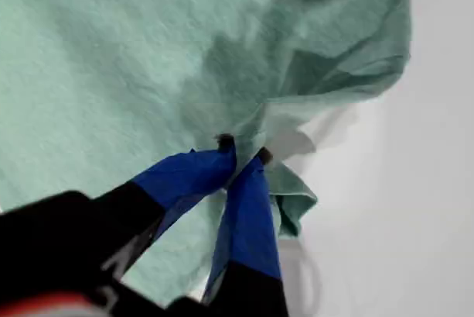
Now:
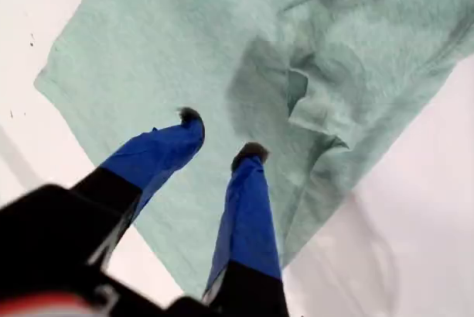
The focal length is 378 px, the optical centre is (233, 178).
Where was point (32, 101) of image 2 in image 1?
out of view
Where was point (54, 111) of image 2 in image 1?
out of view
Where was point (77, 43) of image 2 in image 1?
out of view
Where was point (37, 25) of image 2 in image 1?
out of view
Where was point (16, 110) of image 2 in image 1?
out of view
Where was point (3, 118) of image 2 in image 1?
out of view
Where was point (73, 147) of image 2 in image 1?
out of view
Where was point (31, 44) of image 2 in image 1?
out of view
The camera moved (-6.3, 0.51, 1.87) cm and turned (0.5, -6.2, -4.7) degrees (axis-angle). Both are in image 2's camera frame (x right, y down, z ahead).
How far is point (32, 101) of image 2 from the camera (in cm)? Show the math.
Same point in image 1: out of view, so can't triangulate
Estimated depth ≈ 35.2 cm
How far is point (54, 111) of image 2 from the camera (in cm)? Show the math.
Same point in image 1: out of view, so can't triangulate
Estimated depth ≈ 34.5 cm
